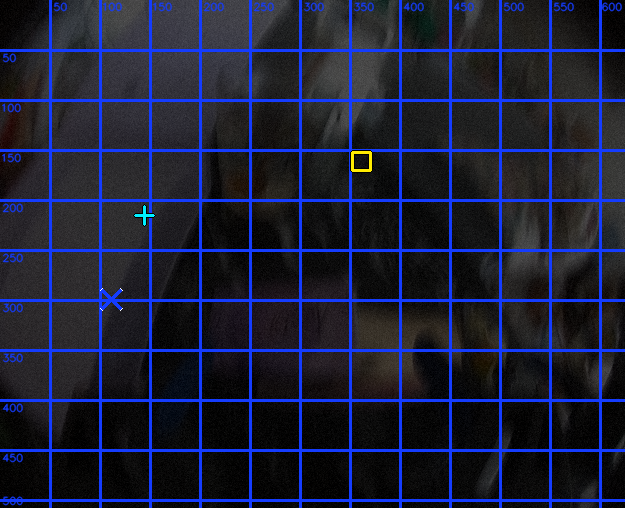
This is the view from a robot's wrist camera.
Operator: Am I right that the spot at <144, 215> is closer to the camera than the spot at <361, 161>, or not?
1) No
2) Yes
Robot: 2
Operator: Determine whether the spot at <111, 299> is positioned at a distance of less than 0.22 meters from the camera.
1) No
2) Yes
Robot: 2
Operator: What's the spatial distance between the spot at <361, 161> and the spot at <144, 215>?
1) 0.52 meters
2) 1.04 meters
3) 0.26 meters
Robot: 3
